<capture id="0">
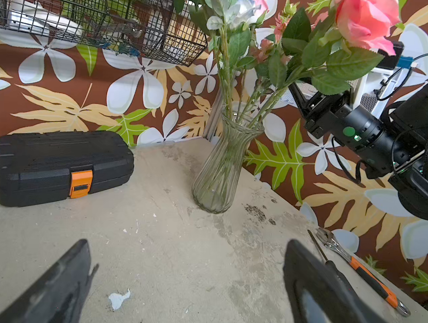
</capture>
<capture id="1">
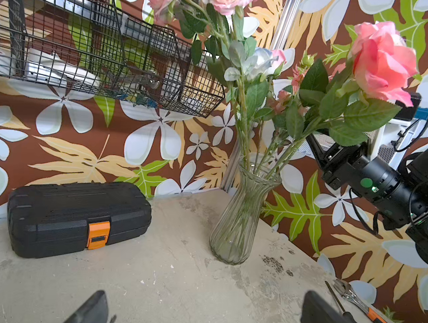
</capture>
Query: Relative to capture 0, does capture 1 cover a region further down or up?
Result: up
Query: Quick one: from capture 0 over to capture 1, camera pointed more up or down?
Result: up
